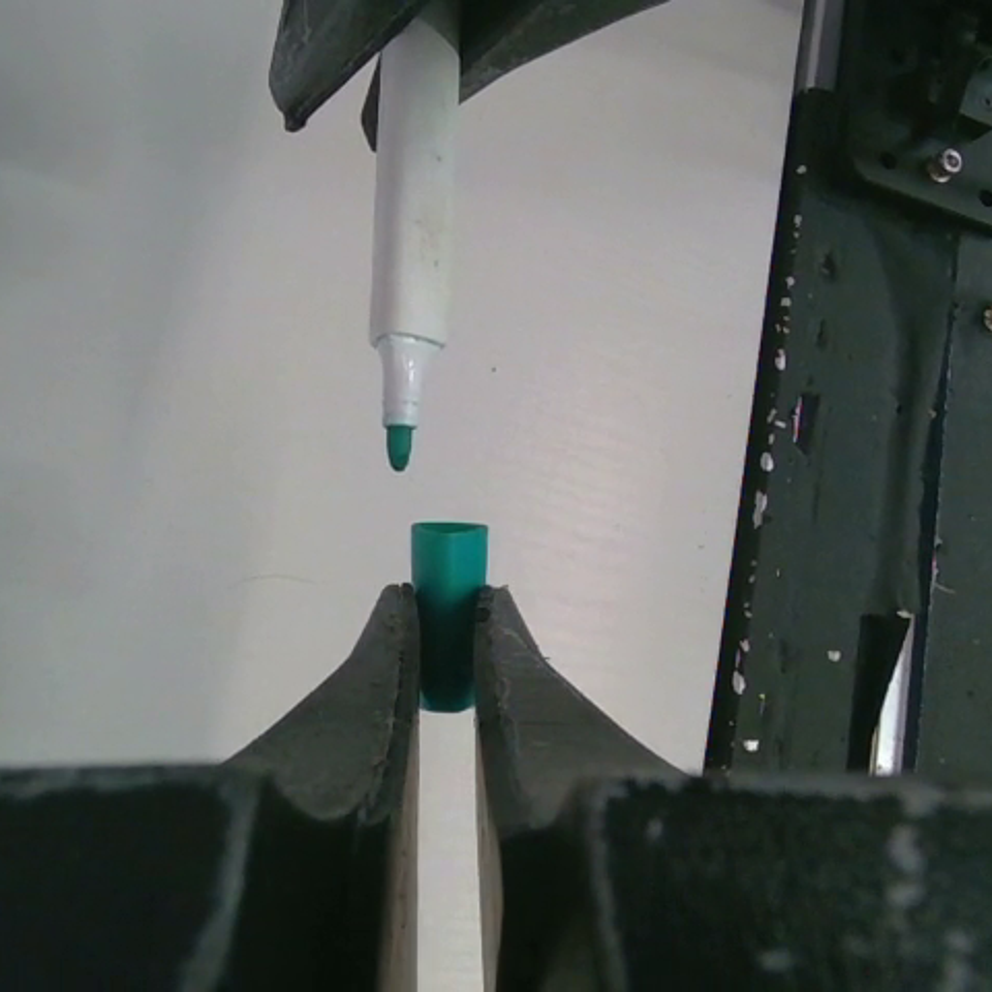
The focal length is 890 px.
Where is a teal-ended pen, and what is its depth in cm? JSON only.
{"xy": [416, 63], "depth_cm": 13.6}
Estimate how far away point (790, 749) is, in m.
0.256
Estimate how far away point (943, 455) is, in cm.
28.3
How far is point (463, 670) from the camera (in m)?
0.106
